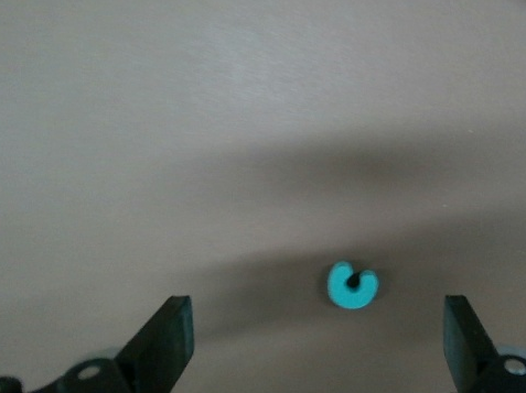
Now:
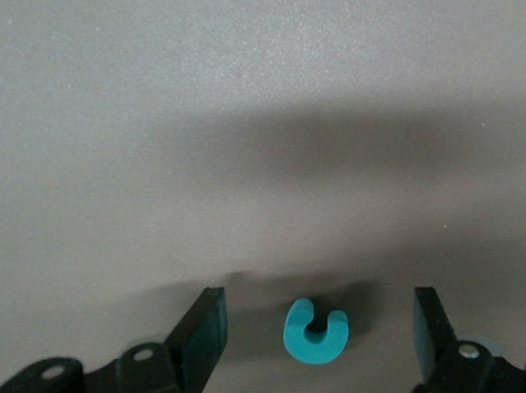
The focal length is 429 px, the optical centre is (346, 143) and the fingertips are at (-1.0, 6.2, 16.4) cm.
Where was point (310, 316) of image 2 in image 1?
[348, 272]
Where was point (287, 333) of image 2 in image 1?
[329, 285]
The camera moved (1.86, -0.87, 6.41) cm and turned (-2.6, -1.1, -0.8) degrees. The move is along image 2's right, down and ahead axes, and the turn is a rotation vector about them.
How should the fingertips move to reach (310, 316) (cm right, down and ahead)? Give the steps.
In image 1: (348, 272)
Lens distortion: small
With the camera's turn undone = (348, 272) rotated by (2.6, 1.1, 0.8) degrees = (355, 251)
Shift in y = 251 - 316 = -65 px
Pixels from centre = 251 - 143 = 108 px
Depth = (focal length · move down - pixels from centre · move ahead) / shift = (429 · (-0.87) - 108 · 6.41) / (-65) = (-373.23 - 692.28) / (-65) = -1065.51 / (-65) = 16.4 cm
Right of the camera = (x - centre x) · depth / focal length = (310 - 346) · 16.4 / 429 = -1.4 cm
Down from the camera = (y - centre y) · depth / focal length = (316 - 143) · 16.4 / 429 = 6.6 cm
From the fingertips = (right, down, depth) - fingertips = (-1.4, 6.6, 16.4) - (-1.0, 6.2, 16.4) = (-0.4, 0.4, 0.0) cm
Is that point where the fingertips would close? yes
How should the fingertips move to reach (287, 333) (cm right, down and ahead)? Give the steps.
In image 1: (329, 285)
Lens distortion: small
With the camera's turn undone = (329, 285) rotated by (2.6, 1.1, 0.8) degrees = (336, 263)
Shift in y = 263 - 333 = -70 px
Pixels from centre = 263 - 143 = 120 px
Depth = (focal length · move down - pixels from centre · move ahead) / shift = (429 · (-0.87) - 120 · 6.41) / (-70) = (-373.23 - 769.2) / (-70) = -1142.43 / (-70) = 16.3 cm
Right of the camera = (x - centre x) · depth / focal length = (287 - 346) · 16.3 / 429 = -2.2 cm
Down from the camera = (y - centre y) · depth / focal length = (333 - 143) · 16.3 / 429 = 7.2 cm
From the fingertips = (right, down, depth) - fingertips = (-2.2, 7.2, 16.3) - (-1.0, 6.2, 16.4) = (-1.2, 1.0, -0.1) cm
Is that point where the fingertips would close? maybe
